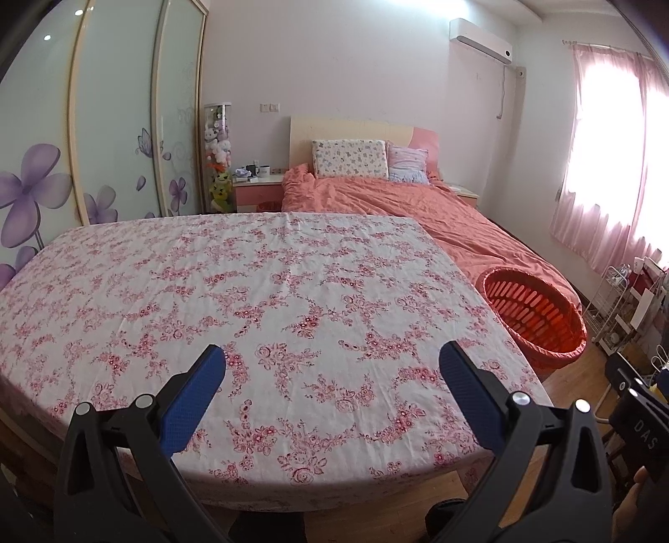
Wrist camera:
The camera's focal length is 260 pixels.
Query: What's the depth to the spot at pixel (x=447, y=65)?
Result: Somewhere near 1.87 m.
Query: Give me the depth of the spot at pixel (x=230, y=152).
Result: Approximately 2.13 m.
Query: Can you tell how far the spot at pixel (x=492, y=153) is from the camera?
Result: That's 2.51 m.
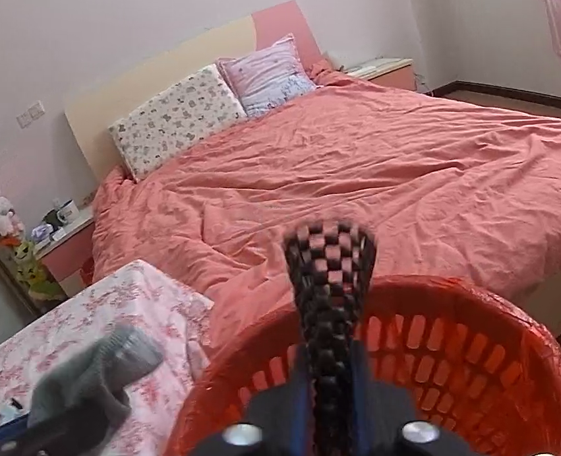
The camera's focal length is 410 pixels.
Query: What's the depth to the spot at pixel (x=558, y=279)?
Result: Somewhere near 0.74 m.
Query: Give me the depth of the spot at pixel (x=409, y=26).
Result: Approximately 2.59 m.
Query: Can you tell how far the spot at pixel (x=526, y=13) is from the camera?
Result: That's 1.92 m.
